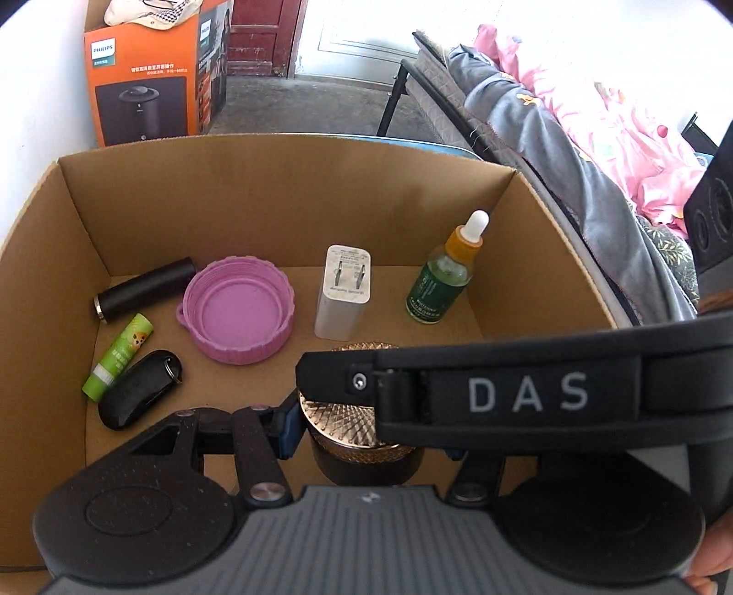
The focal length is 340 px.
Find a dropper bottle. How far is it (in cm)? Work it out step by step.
Position in the image: (446, 271)
Edges: (432, 251), (470, 280)
Size in pixels = sqrt((470 - 432)^2 + (280 - 251)^2) = 48 px
True size ≈ 3.2 cm
Depth = focal length * true size / size in pixels = 340 * 3.2 / 48 = 22.7 cm
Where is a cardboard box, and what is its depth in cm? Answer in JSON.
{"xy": [154, 83], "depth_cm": 74.9}
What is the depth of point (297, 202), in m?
0.210
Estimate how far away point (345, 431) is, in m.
0.113
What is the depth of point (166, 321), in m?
0.208
